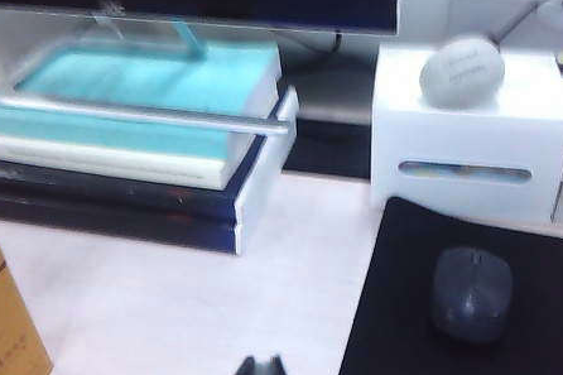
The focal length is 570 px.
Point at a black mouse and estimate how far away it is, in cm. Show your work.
Pixel: (472, 293)
Opposite edges: (434, 293), (511, 297)
Size in the image = √((511 - 434)² + (297 - 293)²) = 77 px
Real size ≈ 5.9 cm
Distance from the camera = focal length × real size / size in the image = 570 × 5.9 / 77 = 43.7 cm
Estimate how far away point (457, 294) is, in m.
0.45
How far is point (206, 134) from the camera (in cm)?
53.0
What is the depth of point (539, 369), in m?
0.43
